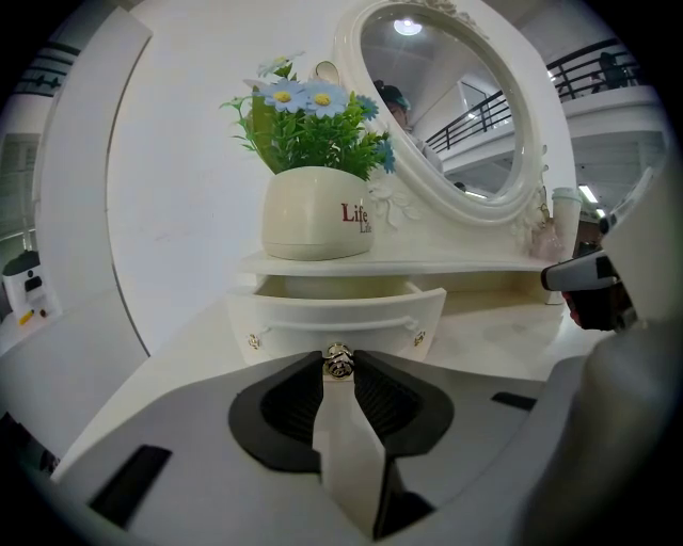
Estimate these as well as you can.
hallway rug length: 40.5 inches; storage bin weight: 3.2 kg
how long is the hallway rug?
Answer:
the hallway rug is 40.5 inches long.
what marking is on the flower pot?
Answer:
the word "life" in red letters, with smaller lettering below it
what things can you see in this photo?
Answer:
potted flowers, oval mirror, small drawer, white vanity, gripper, cup, railings
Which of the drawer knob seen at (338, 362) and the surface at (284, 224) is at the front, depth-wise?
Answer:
the drawer knob seen at (338, 362)
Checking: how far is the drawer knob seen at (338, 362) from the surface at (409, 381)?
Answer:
about 5.0 centimetres
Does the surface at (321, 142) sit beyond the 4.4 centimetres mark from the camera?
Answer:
yes
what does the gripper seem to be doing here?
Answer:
it seems to be opening or closing the small drawer on a white vanity by its knob.
